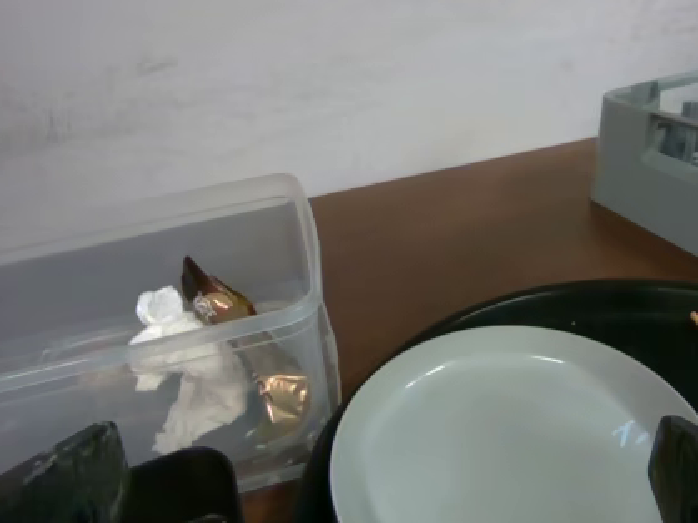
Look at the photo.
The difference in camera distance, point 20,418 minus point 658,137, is -176 millimeters.
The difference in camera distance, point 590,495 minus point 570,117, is -397 millimeters.
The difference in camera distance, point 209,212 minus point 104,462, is 315 millimeters.
